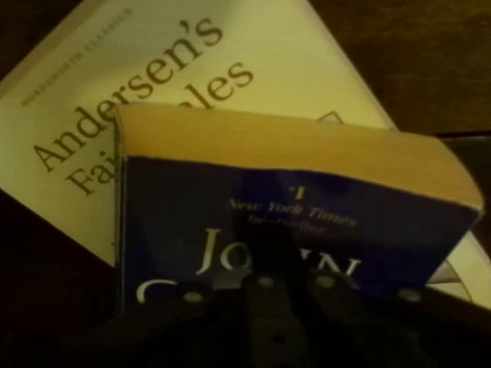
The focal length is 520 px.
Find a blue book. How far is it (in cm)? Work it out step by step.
Pixel: (236, 176)
Opposite edges: (118, 205), (482, 205)
Size in the image = 482 - 118 = 364 px
Physical size: about 10.3 cm
Depth = focal length * physical size / size in the image = 520 * 10.3 / 364 = 14.7 cm
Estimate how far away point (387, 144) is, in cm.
16.4
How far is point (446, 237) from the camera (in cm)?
15.3
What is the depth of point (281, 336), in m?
0.10
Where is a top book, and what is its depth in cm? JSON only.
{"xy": [195, 31], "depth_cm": 15.6}
